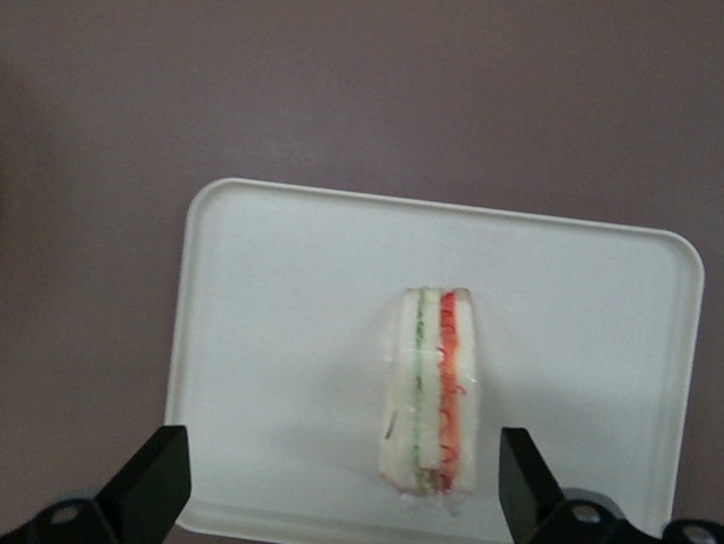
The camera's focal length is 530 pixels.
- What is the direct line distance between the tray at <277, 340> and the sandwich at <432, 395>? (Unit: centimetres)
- 13.1 cm
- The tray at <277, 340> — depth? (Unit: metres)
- 0.400 m
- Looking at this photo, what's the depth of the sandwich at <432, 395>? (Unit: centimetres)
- 32.8 cm
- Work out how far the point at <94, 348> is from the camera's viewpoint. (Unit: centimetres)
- 41.4 cm
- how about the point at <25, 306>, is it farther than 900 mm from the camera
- no
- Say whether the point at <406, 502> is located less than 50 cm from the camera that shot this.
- yes
